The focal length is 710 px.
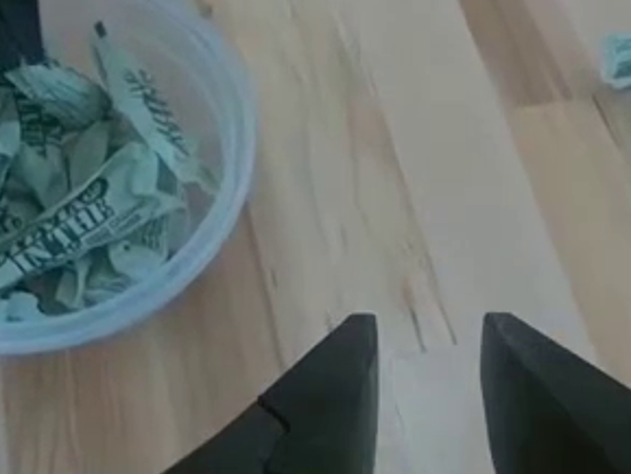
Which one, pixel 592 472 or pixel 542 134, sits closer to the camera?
pixel 592 472

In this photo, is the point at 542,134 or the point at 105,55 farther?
the point at 542,134

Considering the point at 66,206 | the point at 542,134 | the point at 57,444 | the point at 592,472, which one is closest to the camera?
the point at 592,472

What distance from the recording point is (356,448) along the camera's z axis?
74mm

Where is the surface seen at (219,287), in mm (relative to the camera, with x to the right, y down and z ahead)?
(-29, 15, 220)

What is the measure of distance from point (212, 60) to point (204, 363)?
8.7cm

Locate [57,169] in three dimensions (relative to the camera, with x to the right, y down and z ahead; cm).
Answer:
(-6.2, -1.6, 17.5)

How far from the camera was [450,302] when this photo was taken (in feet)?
0.738

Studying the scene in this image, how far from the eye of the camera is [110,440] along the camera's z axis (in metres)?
0.201

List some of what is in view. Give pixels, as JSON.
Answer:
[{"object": "clear plastic cup", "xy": [12, 149]}]

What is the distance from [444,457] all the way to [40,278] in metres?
0.121

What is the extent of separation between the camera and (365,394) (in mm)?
81

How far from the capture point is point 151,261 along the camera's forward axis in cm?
17.7

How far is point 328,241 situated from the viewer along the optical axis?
23.0 centimetres

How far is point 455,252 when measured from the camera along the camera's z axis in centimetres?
23.2

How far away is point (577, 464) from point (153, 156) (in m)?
0.133

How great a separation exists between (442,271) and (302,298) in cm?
4.6

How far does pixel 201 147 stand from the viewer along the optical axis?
0.187 m
